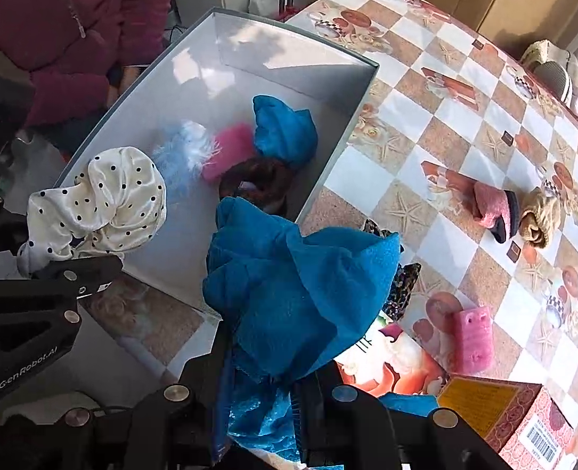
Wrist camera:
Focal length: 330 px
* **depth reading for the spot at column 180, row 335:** 29.2 centimeters
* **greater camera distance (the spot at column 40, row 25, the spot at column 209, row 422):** the spot at column 40, row 25
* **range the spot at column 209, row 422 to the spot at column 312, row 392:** 2.9 centimeters
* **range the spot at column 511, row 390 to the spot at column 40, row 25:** 75.1 centimeters
